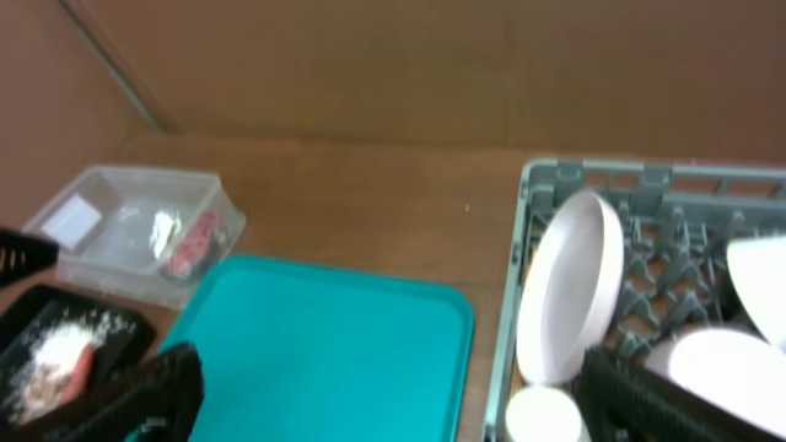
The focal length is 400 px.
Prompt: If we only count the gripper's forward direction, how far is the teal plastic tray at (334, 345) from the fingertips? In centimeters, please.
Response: 32.3

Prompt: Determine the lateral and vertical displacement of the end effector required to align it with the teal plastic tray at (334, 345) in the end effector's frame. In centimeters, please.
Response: left by 7.2 / down by 28.7

